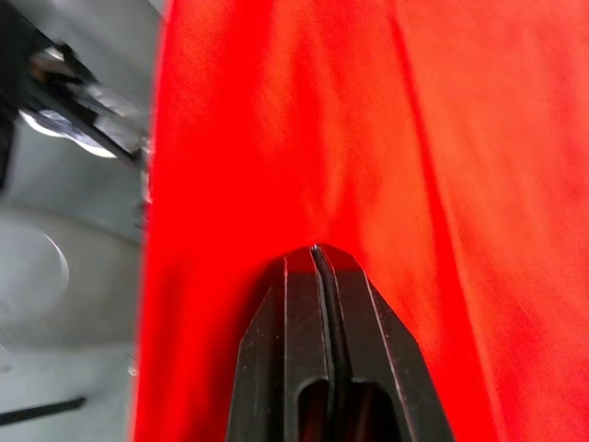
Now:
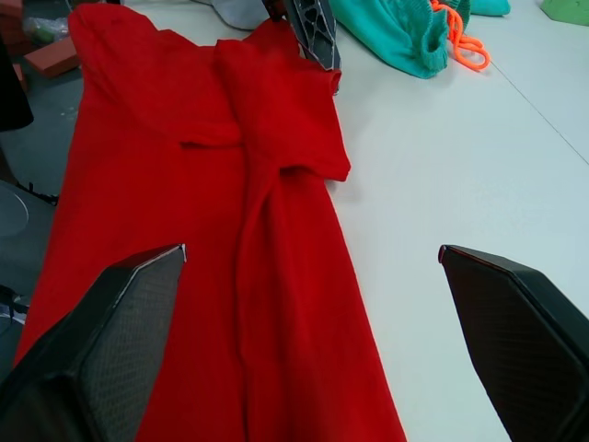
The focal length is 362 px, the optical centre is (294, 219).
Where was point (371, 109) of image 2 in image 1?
out of view
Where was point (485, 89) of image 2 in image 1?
out of view
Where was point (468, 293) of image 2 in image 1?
on the gripper
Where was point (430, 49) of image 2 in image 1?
out of view
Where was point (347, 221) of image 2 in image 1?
out of view
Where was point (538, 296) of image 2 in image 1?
on the gripper
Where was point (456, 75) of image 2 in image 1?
out of view
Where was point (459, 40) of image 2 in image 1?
out of view
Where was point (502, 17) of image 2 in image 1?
out of view
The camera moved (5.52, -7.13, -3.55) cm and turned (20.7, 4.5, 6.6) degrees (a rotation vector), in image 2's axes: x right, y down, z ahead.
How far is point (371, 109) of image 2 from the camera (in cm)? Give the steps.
Same point in image 1: out of view, so can't triangulate
Depth by eye ≈ 31.1 cm
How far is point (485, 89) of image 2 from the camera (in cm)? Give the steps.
Same point in image 1: out of view, so can't triangulate
Depth by eye ≈ 36.1 cm
